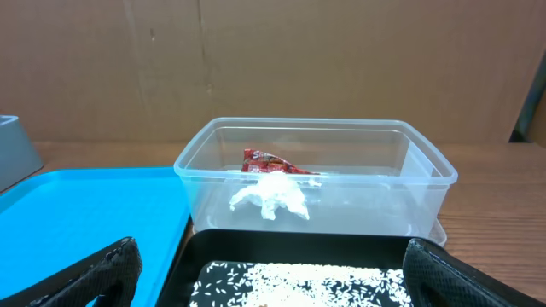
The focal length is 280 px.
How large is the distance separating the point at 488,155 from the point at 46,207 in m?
0.795

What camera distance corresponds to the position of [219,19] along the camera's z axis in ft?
1.746

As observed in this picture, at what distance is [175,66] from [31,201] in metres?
0.344

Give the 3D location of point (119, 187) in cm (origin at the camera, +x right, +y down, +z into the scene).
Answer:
(-25.6, 5.9, 46.8)

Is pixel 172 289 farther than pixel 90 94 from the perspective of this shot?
No

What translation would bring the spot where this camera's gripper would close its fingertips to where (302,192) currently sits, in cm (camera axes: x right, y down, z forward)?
(3.5, 0.9, 21.0)

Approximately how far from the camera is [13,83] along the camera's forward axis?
0.612 m

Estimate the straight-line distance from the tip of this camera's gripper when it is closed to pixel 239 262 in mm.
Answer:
244

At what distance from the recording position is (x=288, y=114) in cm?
61.1

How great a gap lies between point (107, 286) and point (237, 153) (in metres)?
0.410

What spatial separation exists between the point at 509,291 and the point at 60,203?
530 millimetres

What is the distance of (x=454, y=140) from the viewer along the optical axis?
0.614m

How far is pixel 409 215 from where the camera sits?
0.316 metres

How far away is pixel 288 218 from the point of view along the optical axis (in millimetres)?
327

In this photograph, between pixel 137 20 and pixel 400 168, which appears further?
pixel 137 20

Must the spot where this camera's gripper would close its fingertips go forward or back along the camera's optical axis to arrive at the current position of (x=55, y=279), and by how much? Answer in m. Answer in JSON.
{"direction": "back", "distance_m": 0.030}

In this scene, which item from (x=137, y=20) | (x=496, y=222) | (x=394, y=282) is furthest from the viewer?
(x=137, y=20)

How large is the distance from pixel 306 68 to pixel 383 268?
40.0 cm

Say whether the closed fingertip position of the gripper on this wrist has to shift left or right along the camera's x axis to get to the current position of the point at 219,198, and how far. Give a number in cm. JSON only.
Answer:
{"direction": "left", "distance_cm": 5.9}

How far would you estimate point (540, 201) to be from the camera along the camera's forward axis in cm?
41.3

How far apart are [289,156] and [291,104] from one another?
0.154 meters

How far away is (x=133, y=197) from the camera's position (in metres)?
0.441

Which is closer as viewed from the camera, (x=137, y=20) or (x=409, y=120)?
(x=137, y=20)

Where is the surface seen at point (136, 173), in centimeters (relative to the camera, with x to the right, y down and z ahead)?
(-24.2, 3.8, 49.5)

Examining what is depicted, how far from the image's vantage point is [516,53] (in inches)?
20.83

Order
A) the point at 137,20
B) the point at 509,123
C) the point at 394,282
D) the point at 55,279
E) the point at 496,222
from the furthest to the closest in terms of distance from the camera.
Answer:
the point at 509,123 > the point at 137,20 > the point at 496,222 > the point at 394,282 > the point at 55,279

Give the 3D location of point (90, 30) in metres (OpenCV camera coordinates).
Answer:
(-0.362, -0.246, 0.552)
